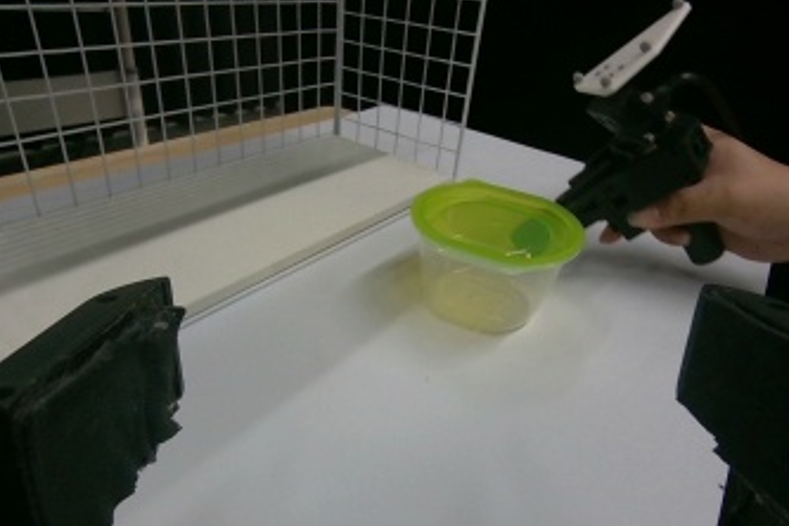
If I'm looking through this camera, how far away is the lid located at (505, 228)? Answer: approximately 0.359 meters
Check whether the container located at (501, 273) measures more than 0.039 meters from side to side. Answer: yes
What's the camera depth reading for the container located at (501, 273)? Answer: approximately 0.288 meters
